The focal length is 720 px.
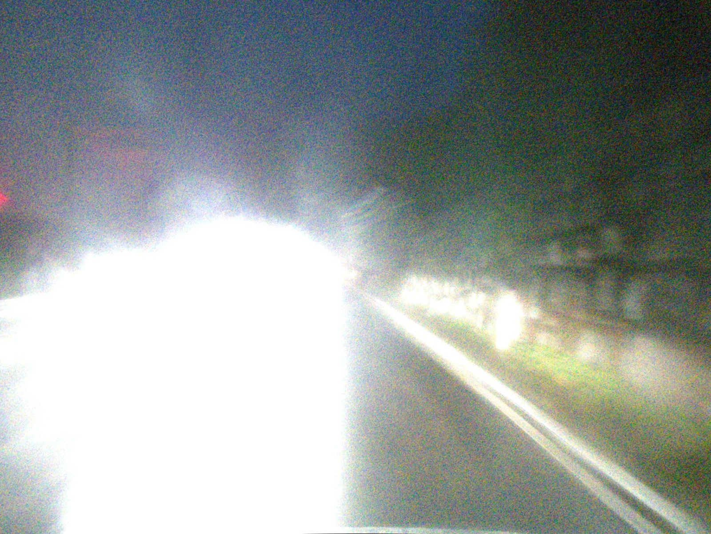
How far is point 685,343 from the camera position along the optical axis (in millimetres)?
6646

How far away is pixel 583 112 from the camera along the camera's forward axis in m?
23.1

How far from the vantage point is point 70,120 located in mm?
31910

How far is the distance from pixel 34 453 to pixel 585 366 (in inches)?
243

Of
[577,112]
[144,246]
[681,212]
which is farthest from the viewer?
[144,246]

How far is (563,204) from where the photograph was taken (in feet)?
36.4

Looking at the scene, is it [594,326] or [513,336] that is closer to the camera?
[594,326]

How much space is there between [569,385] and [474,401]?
3.60 ft

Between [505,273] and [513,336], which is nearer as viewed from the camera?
[505,273]

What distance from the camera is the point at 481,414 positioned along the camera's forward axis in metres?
7.50

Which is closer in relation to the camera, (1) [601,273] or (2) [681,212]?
(2) [681,212]

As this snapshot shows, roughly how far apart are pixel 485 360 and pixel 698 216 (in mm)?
4451

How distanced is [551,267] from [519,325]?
1425 mm

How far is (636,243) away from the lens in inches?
329

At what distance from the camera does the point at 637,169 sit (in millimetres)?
8517

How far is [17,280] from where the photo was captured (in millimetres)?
15817

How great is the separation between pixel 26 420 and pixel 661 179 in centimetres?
693

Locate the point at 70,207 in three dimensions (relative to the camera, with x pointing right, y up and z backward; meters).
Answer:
(-12.66, 2.52, -31.90)

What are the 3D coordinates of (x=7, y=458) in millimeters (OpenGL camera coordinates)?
(-2730, -1427, -5648)

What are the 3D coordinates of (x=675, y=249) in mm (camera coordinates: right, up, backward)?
(3238, 172, -7251)

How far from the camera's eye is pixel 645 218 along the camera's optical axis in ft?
26.5

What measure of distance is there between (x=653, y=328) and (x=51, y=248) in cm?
1472

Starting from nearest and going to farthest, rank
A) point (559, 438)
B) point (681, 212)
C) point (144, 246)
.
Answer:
point (559, 438) → point (681, 212) → point (144, 246)
